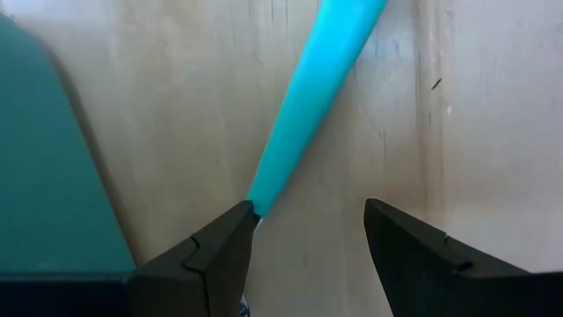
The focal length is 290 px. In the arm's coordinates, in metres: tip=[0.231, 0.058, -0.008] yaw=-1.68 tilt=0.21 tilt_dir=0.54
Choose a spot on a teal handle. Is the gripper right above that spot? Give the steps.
Teal handle: at (347, 17)
Where the gripper would land: (311, 204)
Offset right in the picture ≈ 0.011 m
Offset up in the picture ≈ 0.066 m
Picture right, in the arm's axes = (cos(yaw), sin(yaw)) = (cos(-1.68), sin(-1.68)) = (-0.109, -0.994)
Picture up, in the arm's axes = (-sin(yaw), cos(yaw)) = (0.994, -0.109)
Move = offset right * picture right + offset up * picture up = 0.011 * (-0.109, -0.994) + 0.066 * (0.994, -0.109) = (0.064, -0.018) m
Goal = tip + move = (0.231, 0.058) + (0.064, -0.018) = (0.295, 0.040) m
Distance to move = sqrt(0.064^2 + (-0.018)^2) = 0.066 m
Lined up (within 0.02 m)? 0.066 >= 0.02, so no
